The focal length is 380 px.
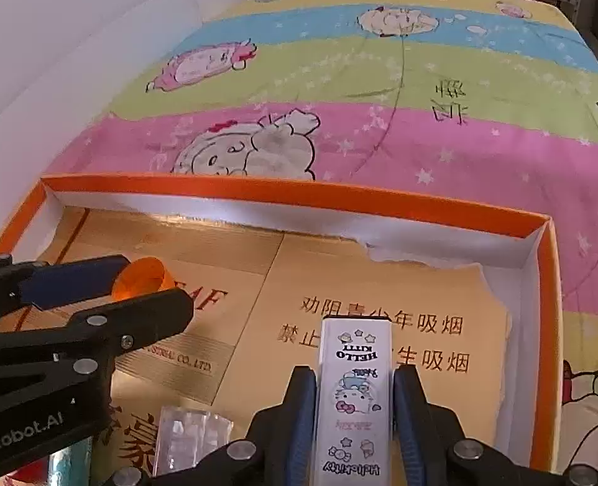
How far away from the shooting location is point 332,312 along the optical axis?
148mm

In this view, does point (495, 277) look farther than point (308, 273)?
No

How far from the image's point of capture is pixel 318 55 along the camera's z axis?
31.0 cm

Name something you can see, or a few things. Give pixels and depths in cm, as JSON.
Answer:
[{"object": "Hello Kitty box", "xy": [350, 426], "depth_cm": 10.7}]

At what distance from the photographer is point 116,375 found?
0.489ft

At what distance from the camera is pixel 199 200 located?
0.18 m

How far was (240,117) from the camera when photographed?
0.855 ft

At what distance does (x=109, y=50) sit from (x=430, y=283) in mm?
421

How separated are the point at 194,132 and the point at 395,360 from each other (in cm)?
21.2

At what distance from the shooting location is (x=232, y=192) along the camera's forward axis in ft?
0.56

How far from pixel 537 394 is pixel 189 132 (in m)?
0.26

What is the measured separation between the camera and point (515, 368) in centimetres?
11.4

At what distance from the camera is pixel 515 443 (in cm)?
9.5

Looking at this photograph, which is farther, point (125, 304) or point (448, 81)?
point (448, 81)

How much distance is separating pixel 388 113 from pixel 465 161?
0.07 meters

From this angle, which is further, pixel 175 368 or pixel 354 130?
pixel 354 130

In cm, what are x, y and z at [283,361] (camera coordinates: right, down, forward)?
(-0.7, 4.4, 13.9)

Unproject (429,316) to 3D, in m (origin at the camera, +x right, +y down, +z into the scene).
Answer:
(0.049, 0.027, 0.136)
